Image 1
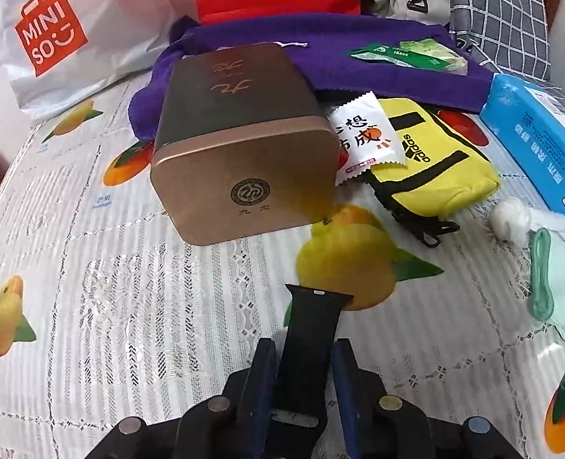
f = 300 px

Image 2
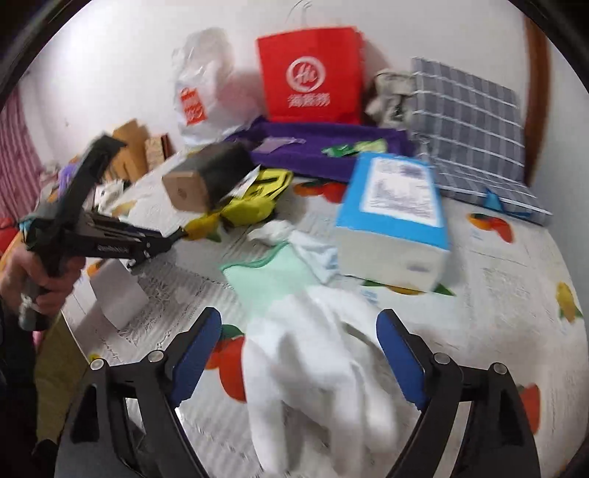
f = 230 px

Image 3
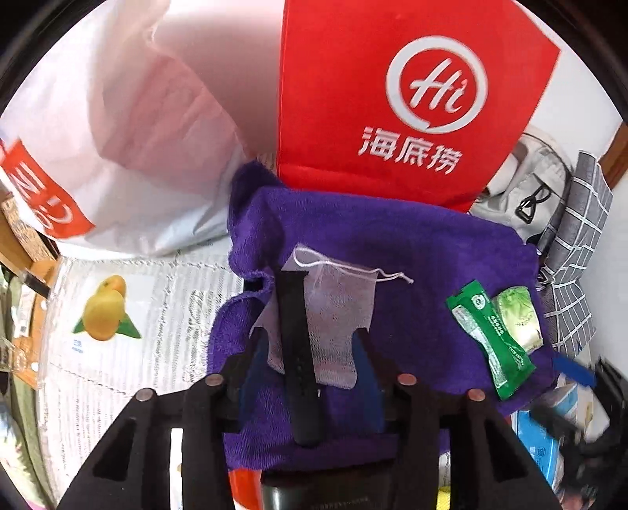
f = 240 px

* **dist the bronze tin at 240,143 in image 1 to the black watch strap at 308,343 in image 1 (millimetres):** 89
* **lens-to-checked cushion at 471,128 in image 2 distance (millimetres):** 293
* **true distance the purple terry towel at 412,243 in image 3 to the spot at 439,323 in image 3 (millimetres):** 86
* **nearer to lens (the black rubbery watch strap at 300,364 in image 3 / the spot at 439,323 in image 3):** black rubbery watch strap at 300,364 in image 3
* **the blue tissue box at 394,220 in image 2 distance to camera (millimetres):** 158
